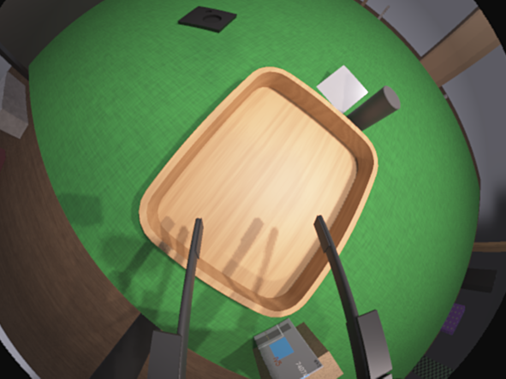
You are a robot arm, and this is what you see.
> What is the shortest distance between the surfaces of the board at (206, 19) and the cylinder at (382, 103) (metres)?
0.234
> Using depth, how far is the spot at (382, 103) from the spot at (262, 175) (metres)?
0.158
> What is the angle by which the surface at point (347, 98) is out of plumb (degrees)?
61
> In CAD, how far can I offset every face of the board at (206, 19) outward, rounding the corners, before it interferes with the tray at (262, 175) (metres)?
0.126
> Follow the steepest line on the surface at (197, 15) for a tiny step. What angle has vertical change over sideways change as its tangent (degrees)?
0
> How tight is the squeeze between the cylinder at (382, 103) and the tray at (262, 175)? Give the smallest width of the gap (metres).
0.012
